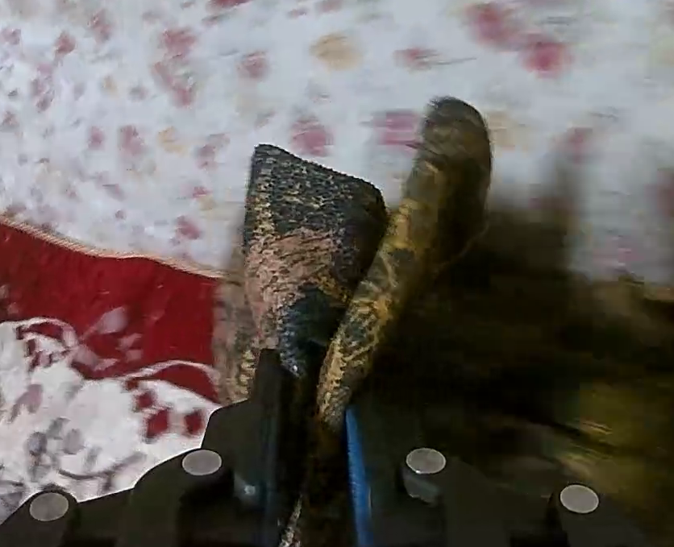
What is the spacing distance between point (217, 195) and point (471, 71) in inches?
8.56

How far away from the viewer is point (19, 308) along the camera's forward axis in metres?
0.517

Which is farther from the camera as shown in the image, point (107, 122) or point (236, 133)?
point (107, 122)

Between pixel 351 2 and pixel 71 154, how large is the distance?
0.357 metres

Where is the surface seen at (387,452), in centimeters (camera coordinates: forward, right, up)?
(8.2, 0.9, -3.1)

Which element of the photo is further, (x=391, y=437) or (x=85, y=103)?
(x=85, y=103)

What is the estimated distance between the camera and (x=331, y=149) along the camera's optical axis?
0.302 metres

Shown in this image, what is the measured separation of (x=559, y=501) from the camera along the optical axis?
0.067m

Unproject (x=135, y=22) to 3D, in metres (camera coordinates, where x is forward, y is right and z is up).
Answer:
(0.337, -0.160, 0.200)

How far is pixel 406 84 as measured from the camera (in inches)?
10.20

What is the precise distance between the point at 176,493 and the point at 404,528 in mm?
35

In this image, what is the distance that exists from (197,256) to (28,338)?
0.267 meters

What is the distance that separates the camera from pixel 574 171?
235 mm

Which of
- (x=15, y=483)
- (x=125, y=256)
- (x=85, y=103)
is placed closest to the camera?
(x=15, y=483)

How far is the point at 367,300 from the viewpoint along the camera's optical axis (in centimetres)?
9.4

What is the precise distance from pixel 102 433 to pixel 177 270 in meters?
0.173

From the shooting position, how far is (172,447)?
32.4 centimetres

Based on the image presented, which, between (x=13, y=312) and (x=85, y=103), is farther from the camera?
(x=13, y=312)

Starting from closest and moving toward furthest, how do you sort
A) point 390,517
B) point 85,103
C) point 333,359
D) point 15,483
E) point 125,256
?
point 390,517 → point 333,359 → point 15,483 → point 85,103 → point 125,256

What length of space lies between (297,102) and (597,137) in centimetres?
17.9

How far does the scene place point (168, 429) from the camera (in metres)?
0.336

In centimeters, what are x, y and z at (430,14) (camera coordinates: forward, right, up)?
(23.5, 5.2, 13.6)

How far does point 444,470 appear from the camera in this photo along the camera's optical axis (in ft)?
0.250
